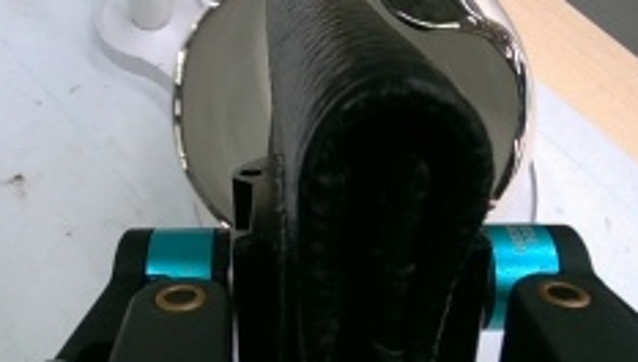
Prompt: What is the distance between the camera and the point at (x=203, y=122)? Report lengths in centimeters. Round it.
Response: 23

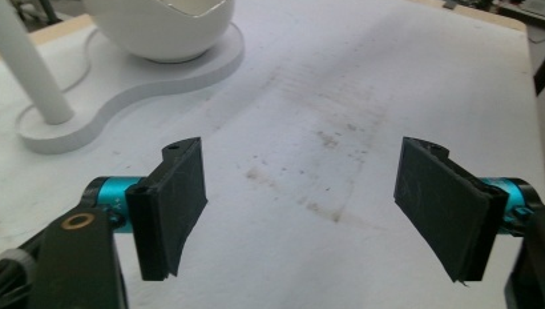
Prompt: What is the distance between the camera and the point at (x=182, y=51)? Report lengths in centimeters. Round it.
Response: 27

